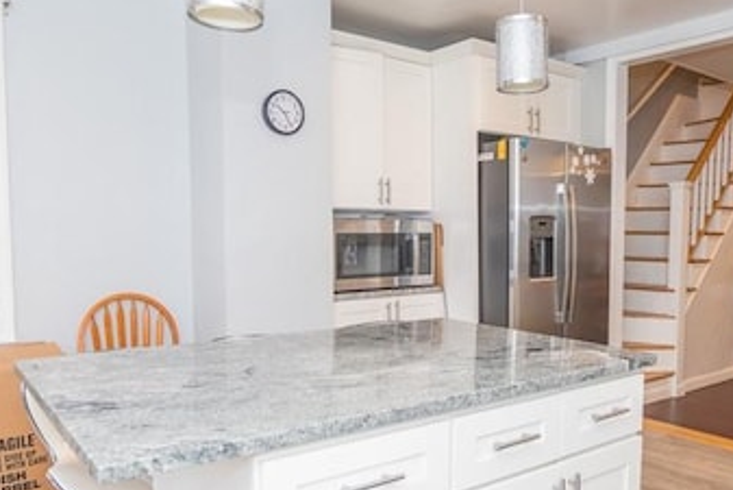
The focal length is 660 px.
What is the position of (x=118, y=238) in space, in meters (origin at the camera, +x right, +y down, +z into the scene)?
(-1.22, -0.02, 3.36)

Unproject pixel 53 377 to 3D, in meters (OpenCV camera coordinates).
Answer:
(-0.77, 0.33, 1.67)

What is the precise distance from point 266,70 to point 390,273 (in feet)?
4.15

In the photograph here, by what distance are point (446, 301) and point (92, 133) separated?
210cm

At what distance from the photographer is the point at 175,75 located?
3.52 meters

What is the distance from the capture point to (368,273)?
3.67 m

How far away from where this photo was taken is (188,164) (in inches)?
139

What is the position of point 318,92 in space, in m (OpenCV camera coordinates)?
(-0.23, -0.77, 3.43)

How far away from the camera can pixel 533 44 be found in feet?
6.54

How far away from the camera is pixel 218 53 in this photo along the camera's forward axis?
10.4 ft

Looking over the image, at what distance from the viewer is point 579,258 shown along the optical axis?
13.2 ft

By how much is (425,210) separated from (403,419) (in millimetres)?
2786

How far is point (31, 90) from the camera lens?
3.17 metres

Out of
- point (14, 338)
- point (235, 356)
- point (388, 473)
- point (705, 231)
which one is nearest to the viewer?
point (388, 473)

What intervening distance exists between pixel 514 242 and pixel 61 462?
2.61m

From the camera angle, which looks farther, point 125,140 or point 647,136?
point 647,136

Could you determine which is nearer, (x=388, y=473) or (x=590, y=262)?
(x=388, y=473)

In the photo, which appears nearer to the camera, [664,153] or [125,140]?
[125,140]

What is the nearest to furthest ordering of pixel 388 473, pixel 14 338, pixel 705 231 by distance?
pixel 388 473 → pixel 14 338 → pixel 705 231

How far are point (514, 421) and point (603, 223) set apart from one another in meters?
2.98

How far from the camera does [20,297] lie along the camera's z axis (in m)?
3.13

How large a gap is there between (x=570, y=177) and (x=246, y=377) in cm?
291

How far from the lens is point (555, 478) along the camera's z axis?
1655mm
